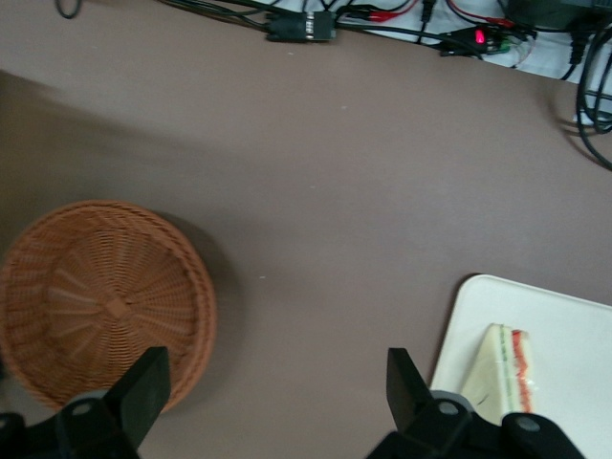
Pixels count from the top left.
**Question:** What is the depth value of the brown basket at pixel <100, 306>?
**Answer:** 512 mm.

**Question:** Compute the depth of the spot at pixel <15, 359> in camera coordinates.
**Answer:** 482 mm.

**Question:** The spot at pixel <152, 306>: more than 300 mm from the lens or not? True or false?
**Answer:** True.

